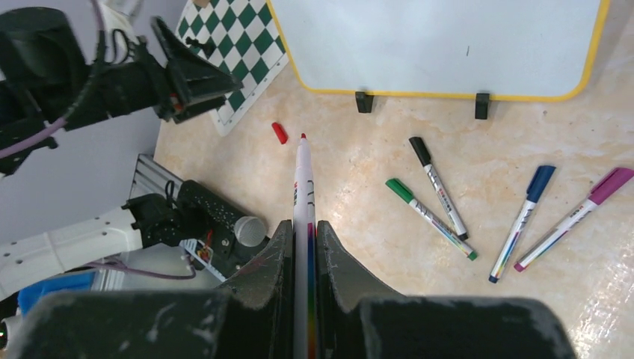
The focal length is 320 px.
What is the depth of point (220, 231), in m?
0.61
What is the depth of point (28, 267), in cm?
43.9
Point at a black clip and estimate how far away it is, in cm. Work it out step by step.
Pixel: (483, 97)
Endpoints: (481, 119), (483, 93)
Apparent size = sqrt((483 - 481)^2 + (119 - 93)^2) = 26 px
True size: about 2.9 cm
Depth = focal length * true size / apparent size = 320 * 2.9 / 26 = 35.7 cm
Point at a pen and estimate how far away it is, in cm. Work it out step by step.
Pixel: (544, 171)
Endpoints: (489, 280), (547, 165)
Apparent size = sqrt((547 - 489)^2 + (280 - 165)^2) = 129 px
True size: about 14.0 cm
Depth = focal length * true size / apparent size = 320 * 14.0 / 129 = 34.7 cm
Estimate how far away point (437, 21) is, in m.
0.32
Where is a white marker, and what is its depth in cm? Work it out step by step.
Pixel: (416, 142)
Endpoints: (414, 137), (466, 239)
Apparent size = sqrt((466 - 414)^2 + (239 - 137)^2) = 114 px
True size: about 14.0 cm
Depth = focal length * true size / apparent size = 320 * 14.0 / 114 = 39.3 cm
